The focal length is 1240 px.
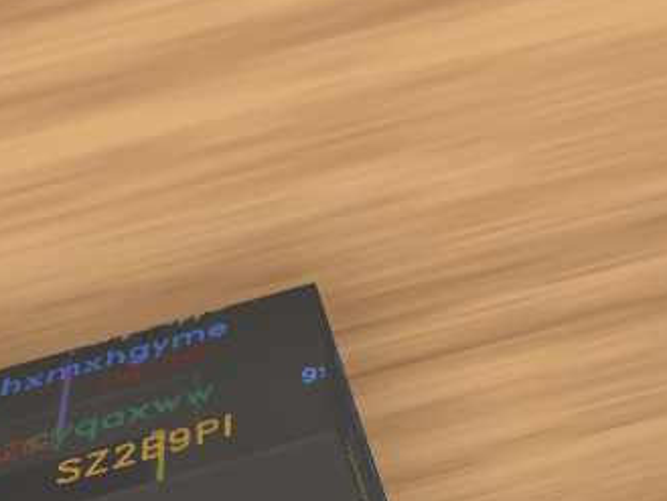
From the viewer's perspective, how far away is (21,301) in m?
0.33

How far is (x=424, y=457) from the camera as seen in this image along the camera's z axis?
36.4 centimetres

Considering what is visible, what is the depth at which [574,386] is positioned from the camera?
0.35 metres

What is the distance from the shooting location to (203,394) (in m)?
0.30

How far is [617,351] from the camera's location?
0.35 metres

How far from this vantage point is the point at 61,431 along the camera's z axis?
0.30m

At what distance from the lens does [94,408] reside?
303 mm

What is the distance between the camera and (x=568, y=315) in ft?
1.12
